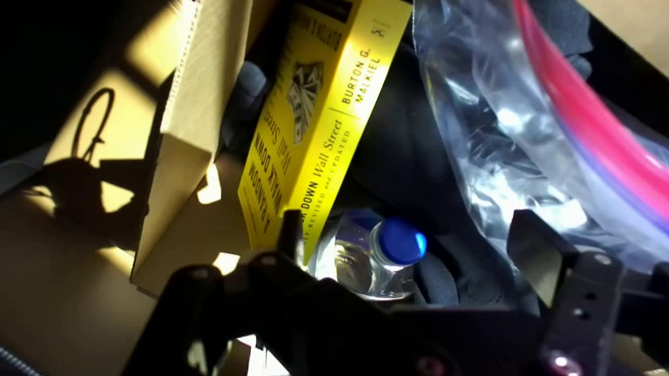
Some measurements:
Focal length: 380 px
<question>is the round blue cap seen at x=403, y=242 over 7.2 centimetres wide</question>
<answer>no</answer>
